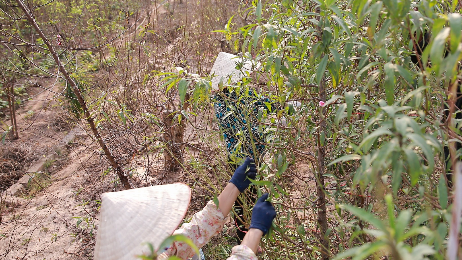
the woman wearing conical hat located at column 239, row 122 depth value	11.1 ft.
